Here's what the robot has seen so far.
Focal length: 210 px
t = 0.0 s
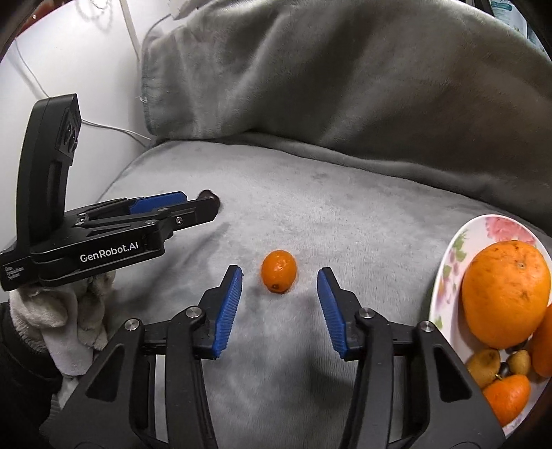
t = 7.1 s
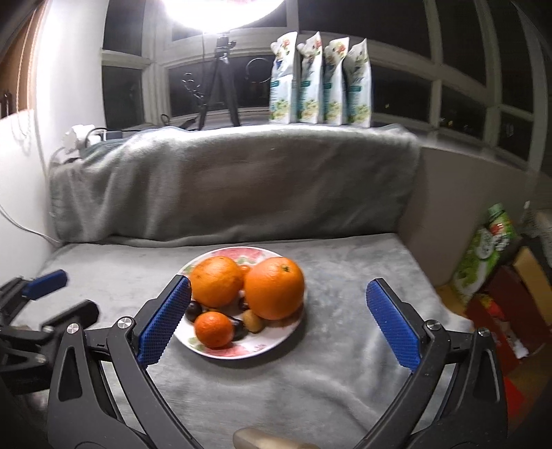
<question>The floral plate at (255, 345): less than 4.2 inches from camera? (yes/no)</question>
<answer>No.</answer>
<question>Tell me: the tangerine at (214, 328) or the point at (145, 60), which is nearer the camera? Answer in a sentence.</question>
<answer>Depth-wise, of the tangerine at (214, 328) and the point at (145, 60), the nearer is the tangerine at (214, 328).</answer>
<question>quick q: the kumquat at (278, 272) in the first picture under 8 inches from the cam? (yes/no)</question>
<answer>Yes.</answer>
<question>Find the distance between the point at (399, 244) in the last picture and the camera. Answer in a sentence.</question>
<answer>The photo places the point at (399, 244) in the last picture at a depth of 13.6 inches.</answer>
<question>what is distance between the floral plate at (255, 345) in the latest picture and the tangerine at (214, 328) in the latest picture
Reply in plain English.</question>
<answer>Straight-line distance, the floral plate at (255, 345) in the latest picture to the tangerine at (214, 328) in the latest picture: 1.8 inches.</answer>
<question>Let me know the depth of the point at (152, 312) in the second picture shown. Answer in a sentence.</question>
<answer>The point at (152, 312) in the second picture shown appears at a camera distance of 2.9 inches.</answer>
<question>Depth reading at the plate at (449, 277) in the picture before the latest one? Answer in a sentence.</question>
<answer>In camera coordinates, the plate at (449, 277) in the picture before the latest one has a depth of 3.8 inches.</answer>
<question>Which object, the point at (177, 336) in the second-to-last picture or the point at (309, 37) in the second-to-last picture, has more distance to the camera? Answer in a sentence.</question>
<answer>Comparing how far the point at (177, 336) in the second-to-last picture and the point at (309, 37) in the second-to-last picture are from the camera, the farther is the point at (309, 37) in the second-to-last picture.</answer>
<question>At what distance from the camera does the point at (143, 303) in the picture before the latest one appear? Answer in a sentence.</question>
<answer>In camera coordinates, the point at (143, 303) in the picture before the latest one has a depth of 5.7 inches.</answer>
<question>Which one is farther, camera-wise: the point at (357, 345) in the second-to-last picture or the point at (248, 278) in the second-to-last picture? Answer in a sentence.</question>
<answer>Of the point at (357, 345) in the second-to-last picture and the point at (248, 278) in the second-to-last picture, the camera is farther from the point at (248, 278) in the second-to-last picture.</answer>
